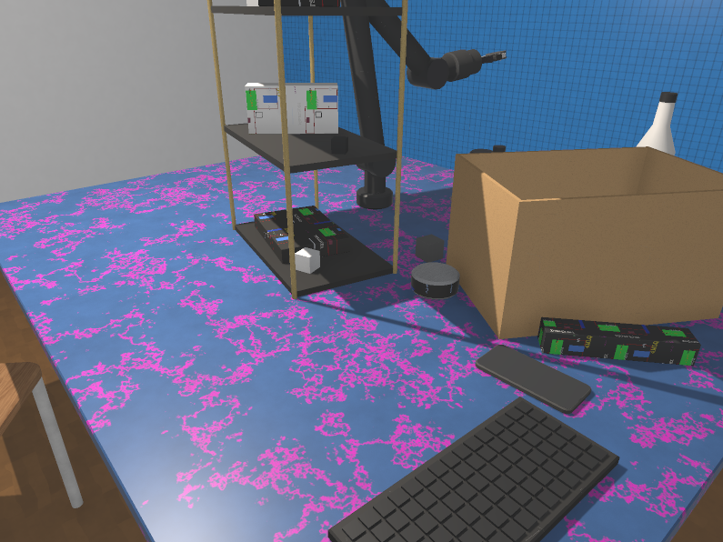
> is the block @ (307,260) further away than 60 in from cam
No.
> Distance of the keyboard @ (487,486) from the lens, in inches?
21.2 in.
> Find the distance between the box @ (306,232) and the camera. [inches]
42.0 in.
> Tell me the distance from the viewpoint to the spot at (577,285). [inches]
30.8 in.
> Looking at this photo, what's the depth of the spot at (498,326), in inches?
31.5 in.
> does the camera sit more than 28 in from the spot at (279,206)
Yes.
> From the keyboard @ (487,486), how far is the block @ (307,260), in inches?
21.1 in.
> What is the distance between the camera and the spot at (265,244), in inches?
42.9 in.
